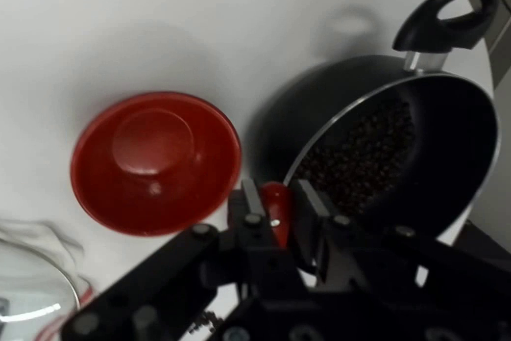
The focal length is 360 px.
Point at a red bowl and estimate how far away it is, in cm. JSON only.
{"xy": [157, 158], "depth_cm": 39.3}
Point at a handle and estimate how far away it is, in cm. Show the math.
Pixel: (429, 35)
Endpoints: (406, 20), (492, 20)
Size in the image = 492 − 406 = 86 px
True size ≈ 6.4 cm
Depth = focal length × true size / size in the image = 360 × 6.4 / 86 = 26.8 cm
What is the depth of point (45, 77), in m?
0.325
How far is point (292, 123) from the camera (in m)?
0.332
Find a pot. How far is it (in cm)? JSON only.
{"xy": [339, 93], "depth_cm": 30.6}
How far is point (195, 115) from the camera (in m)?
0.343
